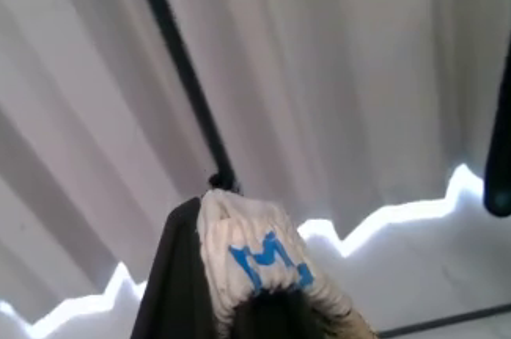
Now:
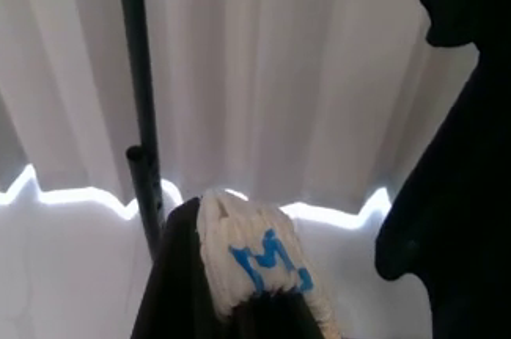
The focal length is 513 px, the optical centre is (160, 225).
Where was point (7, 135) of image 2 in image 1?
[93, 235]
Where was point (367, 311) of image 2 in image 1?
[486, 279]
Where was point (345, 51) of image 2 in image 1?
[363, 48]
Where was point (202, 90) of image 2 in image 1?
[249, 131]
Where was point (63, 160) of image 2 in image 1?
[148, 240]
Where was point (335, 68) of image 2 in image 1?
[361, 66]
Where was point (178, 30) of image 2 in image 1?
[211, 88]
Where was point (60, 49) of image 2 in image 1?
[118, 142]
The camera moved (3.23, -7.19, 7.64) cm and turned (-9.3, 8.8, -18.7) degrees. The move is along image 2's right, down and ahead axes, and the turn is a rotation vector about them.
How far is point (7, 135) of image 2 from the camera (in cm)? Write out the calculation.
In image 1: (93, 235)
Lens distortion: small
Without the rotation = (93, 235) rotated by (9.3, -8.8, 18.7) degrees = (25, 115)
Parallax in y = 115 - 135 = -20 px
Pixels from centre = 115 - 225 = -110 px
Depth = (focal length * move down - pixels from centre * move ahead) / parallax = (513 * (-7.19) - (-110) * 7.64) / (-20) = (-3688.47 - (-840.4)) / (-20) = -2848.07 / (-20) = 142.4 cm
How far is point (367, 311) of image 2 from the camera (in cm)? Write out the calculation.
In image 1: (486, 279)
Lens distortion: too large to triangulate
Depth by eye ≈ 124.1 cm
